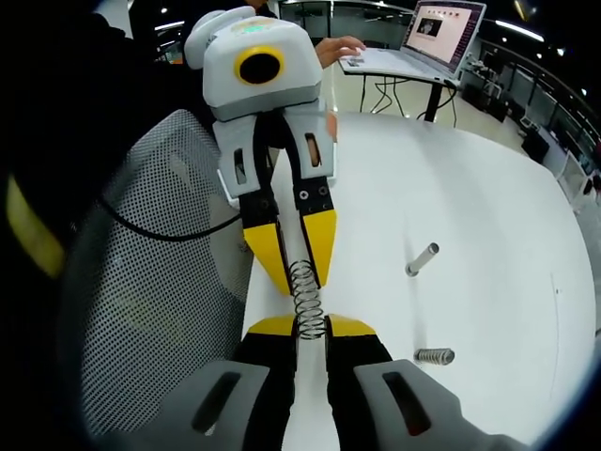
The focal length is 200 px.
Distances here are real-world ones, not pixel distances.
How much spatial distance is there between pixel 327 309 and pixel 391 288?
0.244ft

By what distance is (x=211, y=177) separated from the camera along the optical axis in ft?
0.682

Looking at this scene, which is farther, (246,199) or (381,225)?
(381,225)

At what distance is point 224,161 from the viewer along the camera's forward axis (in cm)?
12.3

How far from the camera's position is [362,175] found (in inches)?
11.69

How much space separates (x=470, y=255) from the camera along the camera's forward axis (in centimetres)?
20.9

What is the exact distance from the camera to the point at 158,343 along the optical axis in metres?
0.119

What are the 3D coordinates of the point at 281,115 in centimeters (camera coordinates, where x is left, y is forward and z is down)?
(1.9, 12.5, -8.1)

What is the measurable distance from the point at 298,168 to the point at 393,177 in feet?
0.735

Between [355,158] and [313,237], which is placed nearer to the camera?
[313,237]

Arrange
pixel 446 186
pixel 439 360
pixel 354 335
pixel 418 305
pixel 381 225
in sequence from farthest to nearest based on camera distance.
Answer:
pixel 446 186
pixel 381 225
pixel 418 305
pixel 439 360
pixel 354 335

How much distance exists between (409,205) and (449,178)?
127mm

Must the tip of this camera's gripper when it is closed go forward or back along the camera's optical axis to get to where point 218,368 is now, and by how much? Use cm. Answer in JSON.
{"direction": "back", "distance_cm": 7.4}

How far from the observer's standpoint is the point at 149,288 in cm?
12.9

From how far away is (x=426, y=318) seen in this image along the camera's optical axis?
17.7cm

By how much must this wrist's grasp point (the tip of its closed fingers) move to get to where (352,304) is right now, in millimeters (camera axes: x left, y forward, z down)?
(-43, 70, 18)

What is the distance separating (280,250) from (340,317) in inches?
2.15

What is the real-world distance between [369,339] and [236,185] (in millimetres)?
117

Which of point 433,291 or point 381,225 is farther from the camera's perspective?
point 381,225

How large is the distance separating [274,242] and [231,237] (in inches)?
5.02

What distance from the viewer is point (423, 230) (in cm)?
23.6

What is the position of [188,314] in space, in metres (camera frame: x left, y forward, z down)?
(0.120, 0.160, 0.085)

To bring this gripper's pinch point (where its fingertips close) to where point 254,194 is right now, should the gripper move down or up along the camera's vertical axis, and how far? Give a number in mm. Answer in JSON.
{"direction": "up", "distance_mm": 84}

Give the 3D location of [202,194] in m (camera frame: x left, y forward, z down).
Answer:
(0.116, 0.195, -0.039)

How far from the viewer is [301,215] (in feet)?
0.403

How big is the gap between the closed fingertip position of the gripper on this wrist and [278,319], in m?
0.035

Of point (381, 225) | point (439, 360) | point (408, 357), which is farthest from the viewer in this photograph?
point (381, 225)
